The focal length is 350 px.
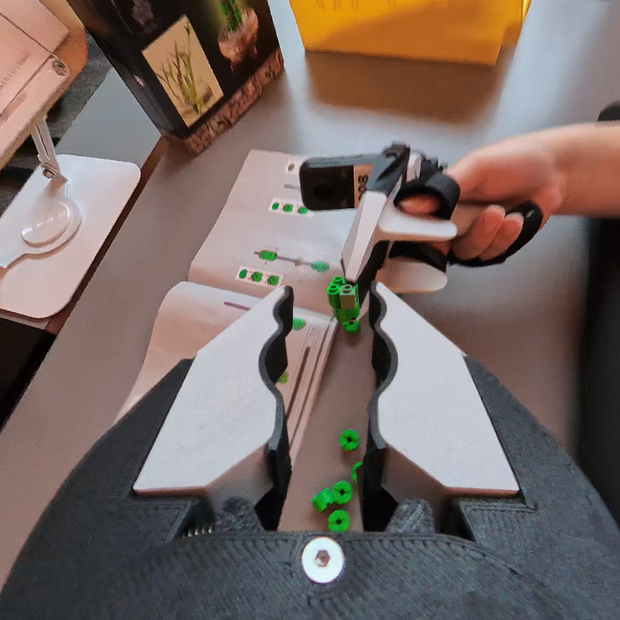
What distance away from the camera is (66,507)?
0.063 m

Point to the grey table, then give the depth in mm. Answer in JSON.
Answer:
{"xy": [501, 330], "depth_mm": 302}

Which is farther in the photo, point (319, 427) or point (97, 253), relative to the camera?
point (97, 253)

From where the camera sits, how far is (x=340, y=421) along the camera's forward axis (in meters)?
0.299

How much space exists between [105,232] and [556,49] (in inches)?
23.69

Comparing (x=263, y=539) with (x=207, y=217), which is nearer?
(x=263, y=539)

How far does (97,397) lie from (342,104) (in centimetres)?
44.4

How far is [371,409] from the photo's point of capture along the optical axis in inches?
3.08

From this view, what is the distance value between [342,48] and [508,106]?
23.9cm

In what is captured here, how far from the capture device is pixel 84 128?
534mm

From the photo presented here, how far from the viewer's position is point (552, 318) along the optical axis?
297 millimetres

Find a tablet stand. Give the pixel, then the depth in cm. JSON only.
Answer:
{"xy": [41, 236], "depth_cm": 44.2}

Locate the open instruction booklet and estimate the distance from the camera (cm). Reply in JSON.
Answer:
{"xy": [260, 228], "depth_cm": 39.8}

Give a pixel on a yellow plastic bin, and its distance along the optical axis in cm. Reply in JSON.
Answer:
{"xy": [403, 9], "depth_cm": 41.3}

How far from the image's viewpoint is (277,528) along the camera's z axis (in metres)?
0.274

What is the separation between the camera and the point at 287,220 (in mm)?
396

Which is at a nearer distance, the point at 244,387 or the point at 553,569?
the point at 553,569

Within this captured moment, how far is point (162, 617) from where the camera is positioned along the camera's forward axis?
0.148 ft

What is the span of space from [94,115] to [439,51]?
49.3 cm

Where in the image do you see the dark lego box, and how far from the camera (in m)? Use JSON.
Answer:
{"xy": [170, 22], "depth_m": 0.368}

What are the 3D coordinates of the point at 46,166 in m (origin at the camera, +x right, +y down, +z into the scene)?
(-0.326, -0.178, 0.464)

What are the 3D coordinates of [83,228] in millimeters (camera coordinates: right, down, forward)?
(-272, -97, 446)
